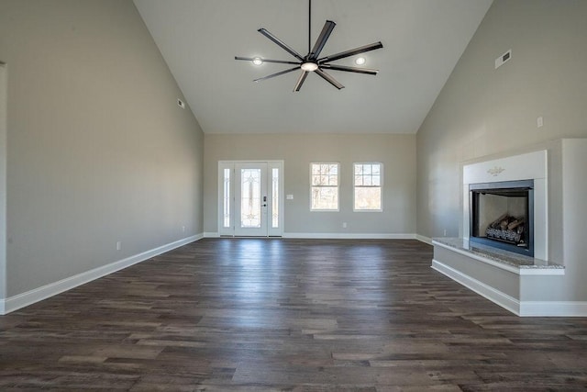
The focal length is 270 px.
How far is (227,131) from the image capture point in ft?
24.4

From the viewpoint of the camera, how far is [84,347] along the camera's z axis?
1.94 m

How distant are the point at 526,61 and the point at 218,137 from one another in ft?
21.2

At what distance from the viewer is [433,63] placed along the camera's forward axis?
5.27 m

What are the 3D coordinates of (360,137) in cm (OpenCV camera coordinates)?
(183, -160, 743)

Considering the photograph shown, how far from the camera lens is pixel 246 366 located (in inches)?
68.2

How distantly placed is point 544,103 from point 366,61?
2.91m

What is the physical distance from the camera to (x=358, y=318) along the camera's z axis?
245 centimetres

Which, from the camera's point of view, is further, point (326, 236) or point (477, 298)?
point (326, 236)

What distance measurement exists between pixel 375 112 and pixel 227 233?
498 cm

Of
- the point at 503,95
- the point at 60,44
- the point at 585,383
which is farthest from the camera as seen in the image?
the point at 503,95

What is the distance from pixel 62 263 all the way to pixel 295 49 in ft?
15.6

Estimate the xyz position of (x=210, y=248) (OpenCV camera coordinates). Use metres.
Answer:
(-1.79, 1.12, 5.88)

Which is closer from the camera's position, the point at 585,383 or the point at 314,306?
the point at 585,383

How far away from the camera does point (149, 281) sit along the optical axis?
351 cm

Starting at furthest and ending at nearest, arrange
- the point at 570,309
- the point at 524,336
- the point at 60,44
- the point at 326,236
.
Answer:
the point at 326,236 → the point at 60,44 → the point at 570,309 → the point at 524,336

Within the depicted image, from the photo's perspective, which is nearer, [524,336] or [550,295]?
[524,336]

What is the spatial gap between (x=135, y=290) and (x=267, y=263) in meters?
1.92

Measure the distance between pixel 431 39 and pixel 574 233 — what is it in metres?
3.90

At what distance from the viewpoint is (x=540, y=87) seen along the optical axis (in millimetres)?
3234

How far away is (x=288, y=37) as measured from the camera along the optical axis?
4875 mm

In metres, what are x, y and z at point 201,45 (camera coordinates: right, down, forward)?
(-1.72, -2.80, 5.08)

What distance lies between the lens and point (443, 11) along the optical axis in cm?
441
